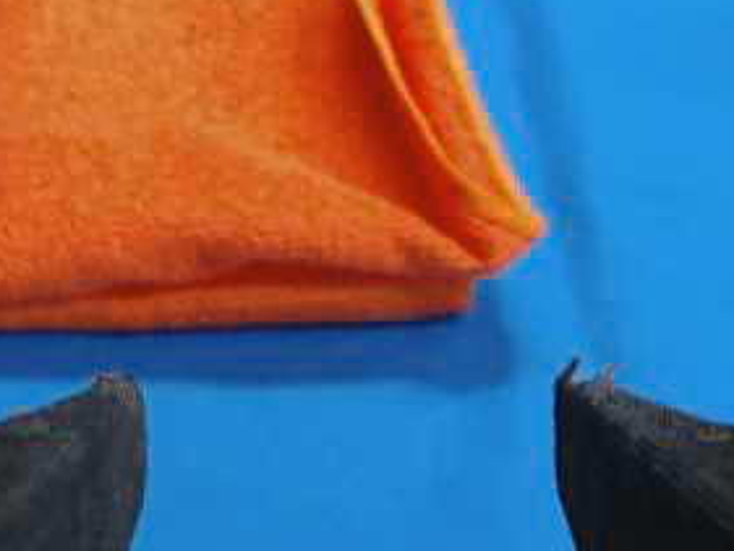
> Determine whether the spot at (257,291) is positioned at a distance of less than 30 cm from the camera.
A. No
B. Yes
A. No
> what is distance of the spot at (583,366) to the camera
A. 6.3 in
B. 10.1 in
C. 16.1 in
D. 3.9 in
C. 16.1 in
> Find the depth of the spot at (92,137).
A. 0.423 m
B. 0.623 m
A. 0.423 m
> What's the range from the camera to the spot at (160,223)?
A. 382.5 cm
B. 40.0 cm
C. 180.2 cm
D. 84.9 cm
B. 40.0 cm
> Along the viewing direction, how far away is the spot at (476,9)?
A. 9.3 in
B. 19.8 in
B. 19.8 in
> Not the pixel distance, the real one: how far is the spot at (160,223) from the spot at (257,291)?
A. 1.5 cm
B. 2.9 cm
B. 2.9 cm
